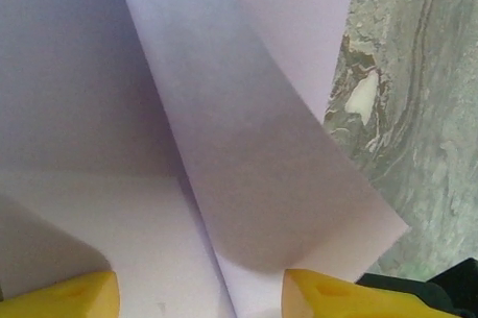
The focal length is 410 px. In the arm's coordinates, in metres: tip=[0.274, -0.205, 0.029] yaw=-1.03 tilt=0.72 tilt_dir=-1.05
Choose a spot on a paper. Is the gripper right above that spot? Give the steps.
Paper: at (85, 191)
Spot straight below the gripper: (162, 261)
Offset right in the picture ≈ -0.017 m
Offset up in the picture ≈ 0.028 m
Picture right, in the arm's axes = (cos(yaw), sin(yaw)) = (cos(-1.03), sin(-1.03)) = (0.515, -0.857)
Picture up, in the arm's axes = (-sin(yaw), cos(yaw)) = (0.857, 0.515)
Move = offset right × picture right + offset up × picture up = -0.017 × (0.515, -0.857) + 0.028 × (0.857, 0.515) = (0.015, 0.029) m
Goal = tip + move = (0.274, -0.205) + (0.015, 0.029) = (0.289, -0.176) m
Distance to move = √(0.015² + 0.029²) = 0.033 m
Lined up (within 0.02 m)? 0.033 ≥ 0.02, so no
